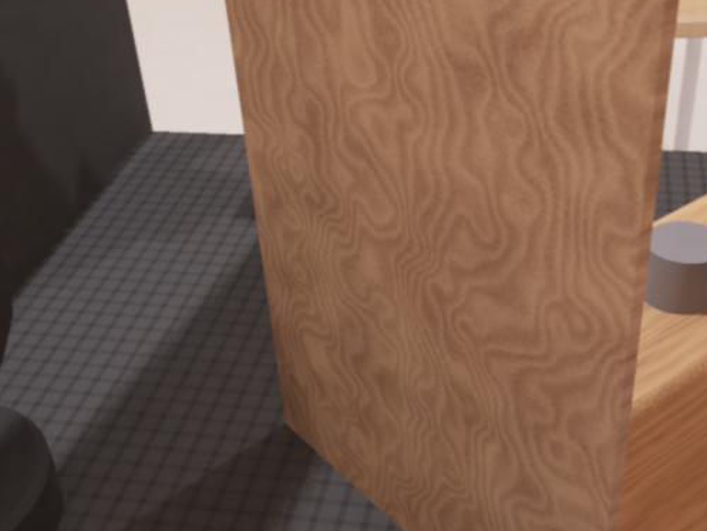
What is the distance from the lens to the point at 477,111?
0.311 metres

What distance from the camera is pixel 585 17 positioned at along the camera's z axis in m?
0.262

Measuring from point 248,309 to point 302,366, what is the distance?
142 millimetres

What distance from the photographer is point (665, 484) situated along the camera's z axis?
0.472 metres

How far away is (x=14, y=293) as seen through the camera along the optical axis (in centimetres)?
65.7

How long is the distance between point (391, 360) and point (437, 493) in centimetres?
6.1

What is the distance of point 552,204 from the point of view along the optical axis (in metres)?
0.298

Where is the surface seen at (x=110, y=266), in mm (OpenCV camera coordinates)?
(-158, 1, 677)

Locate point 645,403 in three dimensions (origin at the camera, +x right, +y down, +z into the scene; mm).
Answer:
(149, 70, 521)

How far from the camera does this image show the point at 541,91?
285 mm

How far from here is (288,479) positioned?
501 millimetres

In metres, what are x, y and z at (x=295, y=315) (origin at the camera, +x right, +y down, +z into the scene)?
(-0.027, 0.023, 0.474)

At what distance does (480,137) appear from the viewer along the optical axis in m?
0.314

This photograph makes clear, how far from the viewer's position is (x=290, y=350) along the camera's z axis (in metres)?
0.494
